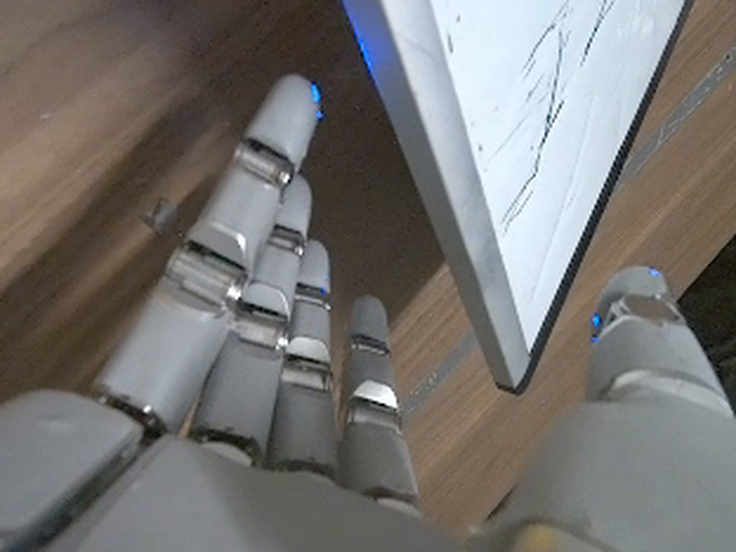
### I need to know which is nearer the camera, the spot at 168,67 or the spot at 697,149. Use a full sentence.
Of the two, the spot at 168,67 and the spot at 697,149, the one nearest the camera is the spot at 168,67.

### Estimate the real-world distance between the spot at 147,187 and the spot at 366,215. Answer in mm. Use a full sentence.
The spot at 147,187 and the spot at 366,215 sit about 110 mm from each other.

### What's the extra depth of the spot at 366,215 beyond the spot at 50,215? Answer in mm. Use a full sentence.
The range offset of the spot at 366,215 beyond the spot at 50,215 is 92 mm.

### Camera-to-spot at 484,435 range? Answer in mm. Use a full sentence.
From where the picture was taken, the spot at 484,435 is about 492 mm away.

### What is the depth value of the spot at 147,187? Answer in mm. Use a full sentence.
In camera coordinates, the spot at 147,187 has a depth of 201 mm.

### how far away is the spot at 55,310 from the camera in this shot
Answer in mm. Use a full sentence.
The photo places the spot at 55,310 at a depth of 194 mm.

